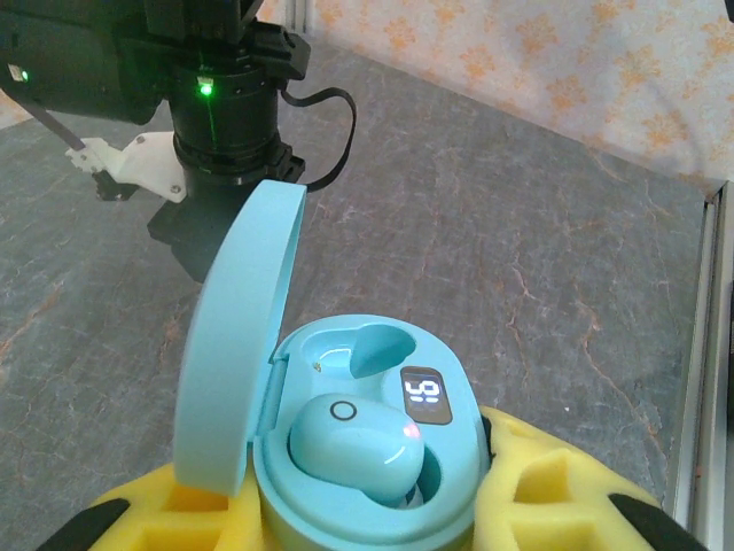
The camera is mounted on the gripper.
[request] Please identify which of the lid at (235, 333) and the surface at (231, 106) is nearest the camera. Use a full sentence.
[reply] Of the lid at (235, 333) and the surface at (231, 106), the camera is closer to the lid at (235, 333).
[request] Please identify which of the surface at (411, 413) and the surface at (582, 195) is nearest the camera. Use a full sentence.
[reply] Of the surface at (411, 413) and the surface at (582, 195), the camera is closer to the surface at (411, 413).
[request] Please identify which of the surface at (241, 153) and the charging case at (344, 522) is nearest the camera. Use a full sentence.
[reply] Of the surface at (241, 153) and the charging case at (344, 522), the camera is closer to the charging case at (344, 522).
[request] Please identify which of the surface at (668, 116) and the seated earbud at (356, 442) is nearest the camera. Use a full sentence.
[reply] Of the surface at (668, 116) and the seated earbud at (356, 442), the camera is closer to the seated earbud at (356, 442).
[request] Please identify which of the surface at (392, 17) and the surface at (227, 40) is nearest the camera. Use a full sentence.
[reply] Of the surface at (392, 17) and the surface at (227, 40), the camera is closer to the surface at (227, 40).
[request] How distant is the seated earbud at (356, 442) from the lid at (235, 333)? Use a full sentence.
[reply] distance from the lid at (235, 333) to the seated earbud at (356, 442) is roughly 2.4 cm
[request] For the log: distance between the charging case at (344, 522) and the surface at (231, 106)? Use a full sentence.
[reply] A string stretched from the charging case at (344, 522) to the surface at (231, 106) would measure 20.5 cm.
